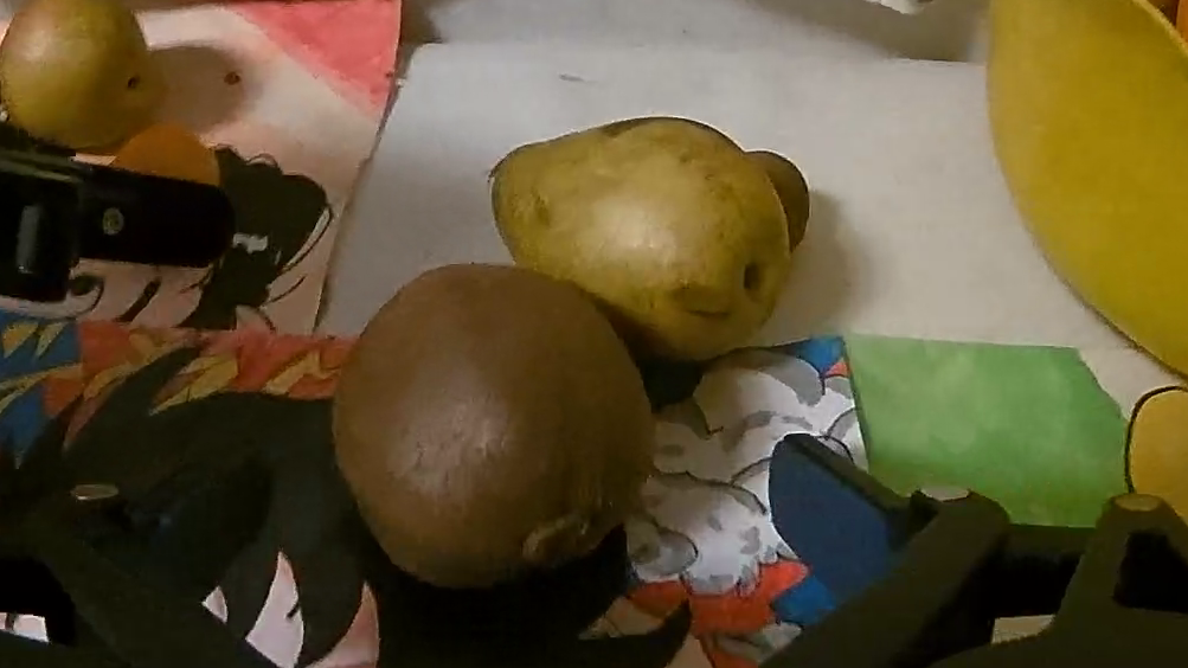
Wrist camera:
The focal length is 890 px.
> If a laser dot intended for the kiwi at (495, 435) fell on the big yellow fruit at (81, 82), would the dot be off to the left or right of where it should be?
Left
> Would pushing the kiwi away from the big yellow fruit at (81, 82) send it rightward in this image?
Yes
> Which would a tape measure from the camera show a bigger reading for, the yellow-green fruit at (653, 216) or the big yellow fruit at (81, 82)?
The big yellow fruit
> If the camera may only move in a straight line, which of the big yellow fruit at (81, 82) or the kiwi is the shorter trip to bump?
The kiwi
